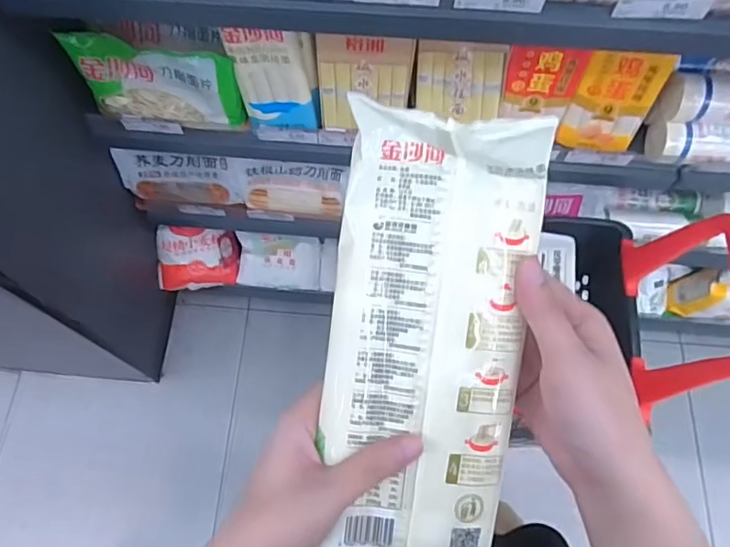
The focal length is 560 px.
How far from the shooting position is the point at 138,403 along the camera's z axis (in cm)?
153.6

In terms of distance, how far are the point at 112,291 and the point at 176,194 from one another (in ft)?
0.968

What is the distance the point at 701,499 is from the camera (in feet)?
5.056

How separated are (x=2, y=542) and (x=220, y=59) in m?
1.346

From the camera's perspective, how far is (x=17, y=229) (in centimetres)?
92.7

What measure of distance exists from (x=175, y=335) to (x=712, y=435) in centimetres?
185.0

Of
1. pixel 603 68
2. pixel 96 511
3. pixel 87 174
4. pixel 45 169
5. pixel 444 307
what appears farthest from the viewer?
pixel 96 511

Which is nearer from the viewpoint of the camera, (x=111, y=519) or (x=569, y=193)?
(x=569, y=193)

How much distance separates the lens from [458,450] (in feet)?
1.068

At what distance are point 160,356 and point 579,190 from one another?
1.157 metres

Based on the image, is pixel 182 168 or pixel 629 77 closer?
pixel 629 77

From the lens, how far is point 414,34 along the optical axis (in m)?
0.818

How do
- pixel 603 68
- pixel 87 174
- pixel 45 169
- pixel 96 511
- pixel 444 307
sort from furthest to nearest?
pixel 96 511 > pixel 87 174 > pixel 45 169 > pixel 603 68 > pixel 444 307

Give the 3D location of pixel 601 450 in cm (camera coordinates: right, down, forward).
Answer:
(12.1, 9.1, 29.8)

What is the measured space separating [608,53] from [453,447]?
0.703 m

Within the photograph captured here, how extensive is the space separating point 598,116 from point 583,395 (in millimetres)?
728

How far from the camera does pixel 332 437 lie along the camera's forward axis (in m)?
0.325

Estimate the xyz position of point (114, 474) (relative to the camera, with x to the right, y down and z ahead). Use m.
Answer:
(-0.684, 0.547, 1.492)

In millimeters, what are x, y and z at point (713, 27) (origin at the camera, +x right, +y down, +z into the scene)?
(417, -296, 688)

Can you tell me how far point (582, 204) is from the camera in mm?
1119

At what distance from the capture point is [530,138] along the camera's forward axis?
1.079 feet

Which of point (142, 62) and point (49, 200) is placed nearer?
point (142, 62)

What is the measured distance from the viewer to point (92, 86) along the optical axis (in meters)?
0.889
